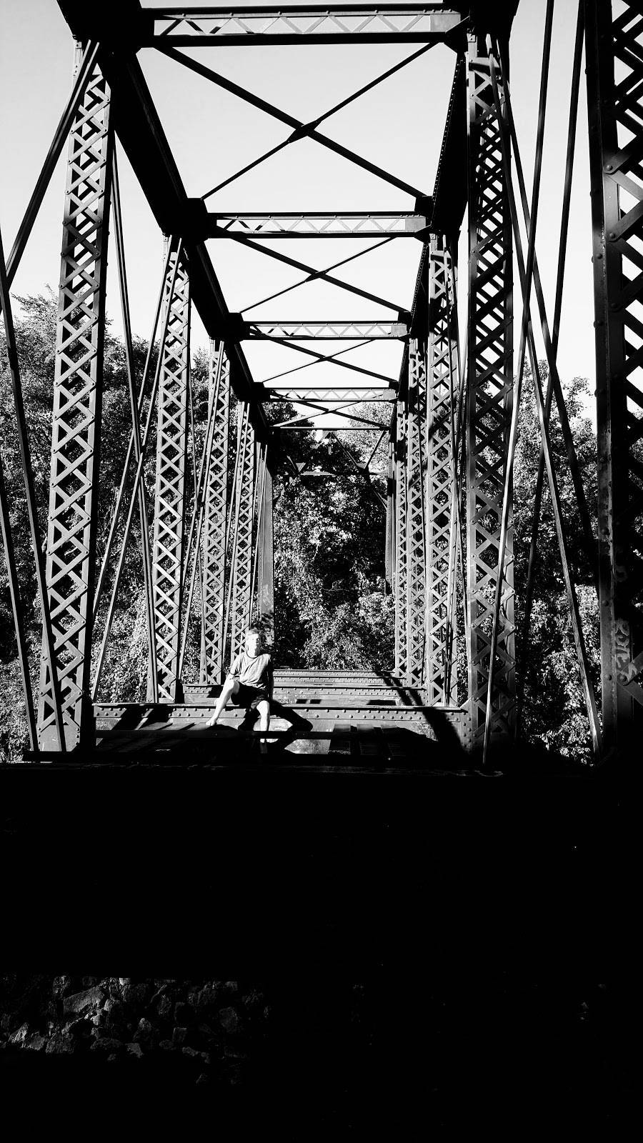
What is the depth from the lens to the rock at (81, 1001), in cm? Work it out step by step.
Edges: (63, 1009), (104, 993)
True size across the line of sight ~ 23.2 cm
Size in the image = sqrt((104 - 63)**2 + (1009 - 993)**2) = 44 px
Focal length ~ 690 px
Distance from the camera = focal length * true size / size in the image = 690 * 23.2 / 44 = 363.8 cm
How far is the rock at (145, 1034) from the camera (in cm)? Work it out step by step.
Edges: (144, 1017), (144, 1051)
True size across the line of sight ~ 17.5 cm
Size in the image = 1051 - 1017 = 34 px
Distance from the camera = focal length * true size / size in the image = 690 * 17.5 / 34 = 355.1 cm
